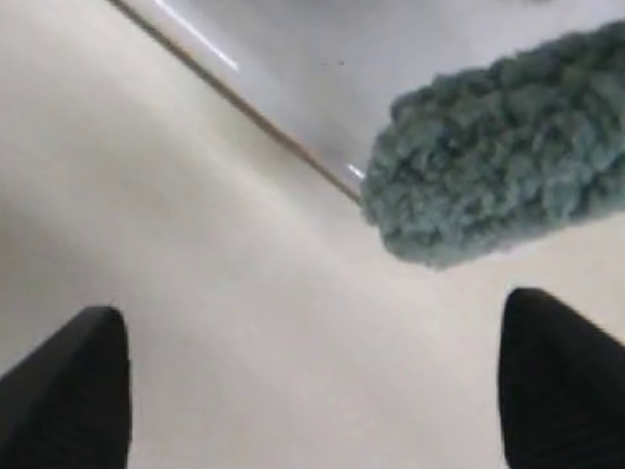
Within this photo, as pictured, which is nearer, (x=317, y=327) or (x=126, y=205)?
(x=126, y=205)

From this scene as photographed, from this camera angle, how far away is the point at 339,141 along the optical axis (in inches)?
6.76

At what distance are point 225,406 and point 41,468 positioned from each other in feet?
0.327

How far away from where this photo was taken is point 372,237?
7.46 inches

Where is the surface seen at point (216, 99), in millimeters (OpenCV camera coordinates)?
(-19, -27, 165)

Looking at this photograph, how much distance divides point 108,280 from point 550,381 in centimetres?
9.4

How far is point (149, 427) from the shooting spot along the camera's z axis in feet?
0.582

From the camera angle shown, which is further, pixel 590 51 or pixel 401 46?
pixel 401 46

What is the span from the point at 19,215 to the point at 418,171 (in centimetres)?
7.5

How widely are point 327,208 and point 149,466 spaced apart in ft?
0.219

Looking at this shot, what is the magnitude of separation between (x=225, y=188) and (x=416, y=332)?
0.063 metres

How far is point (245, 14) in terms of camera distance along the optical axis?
0.514 feet

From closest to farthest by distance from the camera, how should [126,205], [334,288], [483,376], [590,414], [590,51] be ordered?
[590,414] → [590,51] → [126,205] → [334,288] → [483,376]

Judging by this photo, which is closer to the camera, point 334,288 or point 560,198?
point 560,198

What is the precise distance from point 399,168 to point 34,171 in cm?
6.9

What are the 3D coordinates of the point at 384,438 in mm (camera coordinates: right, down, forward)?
(17, 49, 206)

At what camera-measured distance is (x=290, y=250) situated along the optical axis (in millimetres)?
181

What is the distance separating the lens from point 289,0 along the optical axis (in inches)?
6.37

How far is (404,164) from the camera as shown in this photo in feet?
0.508

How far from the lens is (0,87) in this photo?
5.77 inches

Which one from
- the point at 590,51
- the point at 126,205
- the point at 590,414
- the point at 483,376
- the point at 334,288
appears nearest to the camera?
the point at 590,414

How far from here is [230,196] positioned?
0.564 feet

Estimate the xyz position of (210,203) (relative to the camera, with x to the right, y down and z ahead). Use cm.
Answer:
(-2.1, -0.6, 17.0)
